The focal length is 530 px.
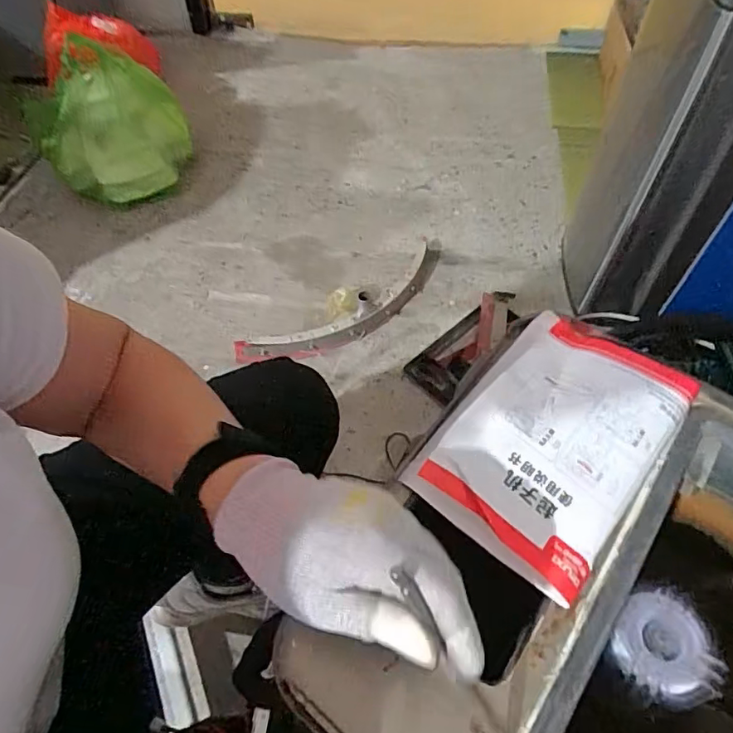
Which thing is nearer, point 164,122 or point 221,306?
point 221,306

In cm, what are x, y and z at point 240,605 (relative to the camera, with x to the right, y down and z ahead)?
(-18.8, 35.8, 79.8)

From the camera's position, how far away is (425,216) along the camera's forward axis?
1461 mm

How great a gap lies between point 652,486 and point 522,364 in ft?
0.42

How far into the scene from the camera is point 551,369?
1.414ft

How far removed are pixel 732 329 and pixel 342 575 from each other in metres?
1.13

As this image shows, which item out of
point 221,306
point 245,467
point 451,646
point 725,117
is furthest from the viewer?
point 221,306

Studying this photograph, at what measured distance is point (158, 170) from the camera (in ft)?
4.47

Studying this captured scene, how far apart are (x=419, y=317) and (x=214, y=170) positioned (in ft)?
2.78

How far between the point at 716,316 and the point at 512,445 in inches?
37.56

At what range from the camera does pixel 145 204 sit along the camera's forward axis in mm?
1508

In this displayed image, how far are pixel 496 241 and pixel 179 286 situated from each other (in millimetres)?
807

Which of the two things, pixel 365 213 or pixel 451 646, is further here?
pixel 365 213

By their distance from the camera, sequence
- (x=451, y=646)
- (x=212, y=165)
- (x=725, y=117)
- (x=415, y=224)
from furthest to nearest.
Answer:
(x=212, y=165) > (x=415, y=224) > (x=725, y=117) > (x=451, y=646)

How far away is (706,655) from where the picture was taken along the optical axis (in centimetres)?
37.0

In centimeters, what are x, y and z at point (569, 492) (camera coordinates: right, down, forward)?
(13.8, 8.6, 36.2)

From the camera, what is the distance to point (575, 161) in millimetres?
1502

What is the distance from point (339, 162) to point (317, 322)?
60.5cm

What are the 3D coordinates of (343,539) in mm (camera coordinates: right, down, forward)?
(-11, 84, 258)

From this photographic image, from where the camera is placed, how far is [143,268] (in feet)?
4.46

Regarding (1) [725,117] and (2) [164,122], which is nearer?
(1) [725,117]

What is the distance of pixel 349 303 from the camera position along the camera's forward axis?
1254mm

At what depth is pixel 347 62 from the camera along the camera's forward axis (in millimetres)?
1968
